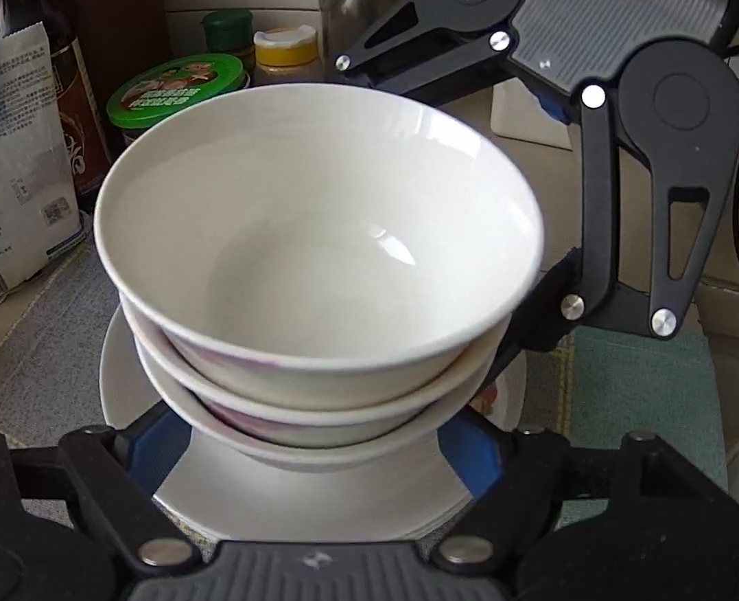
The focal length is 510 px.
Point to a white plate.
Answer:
[130, 369]

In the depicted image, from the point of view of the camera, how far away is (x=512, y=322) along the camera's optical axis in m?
0.148

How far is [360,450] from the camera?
11.1 centimetres

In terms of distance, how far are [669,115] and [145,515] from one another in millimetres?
157

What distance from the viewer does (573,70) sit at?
0.137 meters

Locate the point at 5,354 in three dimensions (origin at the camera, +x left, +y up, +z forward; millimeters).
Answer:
(215, -35, 246)

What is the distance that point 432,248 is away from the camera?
155mm

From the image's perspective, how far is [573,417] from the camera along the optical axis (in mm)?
233

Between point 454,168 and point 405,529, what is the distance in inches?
4.82

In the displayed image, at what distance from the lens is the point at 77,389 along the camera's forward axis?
0.235 m

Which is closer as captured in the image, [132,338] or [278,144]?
[278,144]

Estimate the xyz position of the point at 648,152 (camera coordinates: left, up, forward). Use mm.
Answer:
(-81, 41, 125)

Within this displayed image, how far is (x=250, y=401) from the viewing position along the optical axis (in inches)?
3.90

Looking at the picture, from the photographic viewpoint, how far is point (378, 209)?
15.9 centimetres

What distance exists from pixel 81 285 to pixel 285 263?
0.202 meters

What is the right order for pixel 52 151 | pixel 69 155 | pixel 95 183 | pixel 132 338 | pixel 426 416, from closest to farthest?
pixel 426 416 < pixel 132 338 < pixel 52 151 < pixel 69 155 < pixel 95 183

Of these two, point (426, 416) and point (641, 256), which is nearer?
point (426, 416)

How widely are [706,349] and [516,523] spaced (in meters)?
0.265
